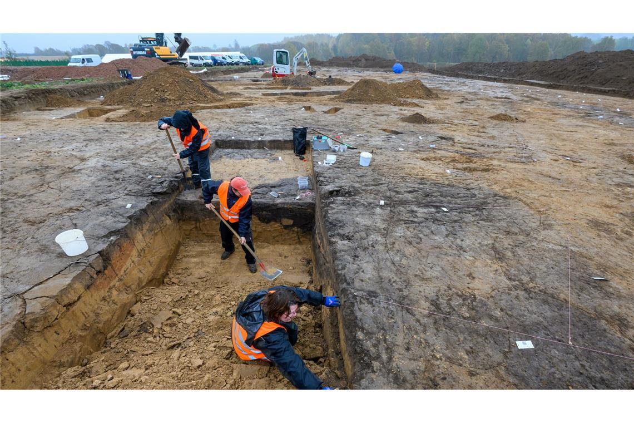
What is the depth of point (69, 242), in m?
3.031
